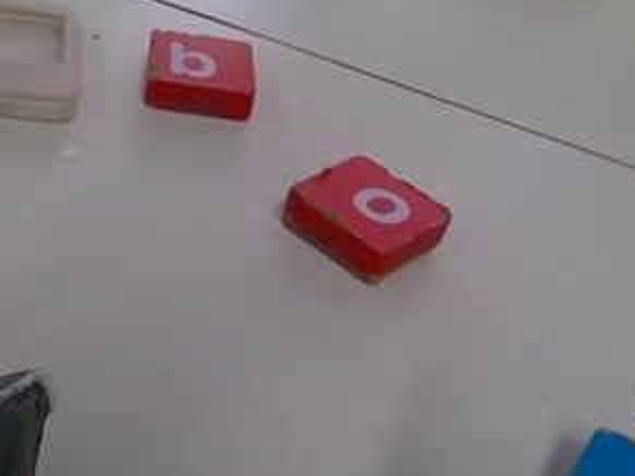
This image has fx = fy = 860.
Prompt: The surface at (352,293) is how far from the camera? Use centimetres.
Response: roughly 19.8cm

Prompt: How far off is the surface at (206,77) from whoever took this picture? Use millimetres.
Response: roughly 246mm

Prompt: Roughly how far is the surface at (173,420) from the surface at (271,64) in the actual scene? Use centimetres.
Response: roughly 15.7cm

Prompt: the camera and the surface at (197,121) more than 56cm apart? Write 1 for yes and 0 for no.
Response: 0

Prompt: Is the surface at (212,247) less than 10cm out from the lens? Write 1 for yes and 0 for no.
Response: 0

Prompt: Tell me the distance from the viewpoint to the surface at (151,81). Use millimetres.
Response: roughly 238mm

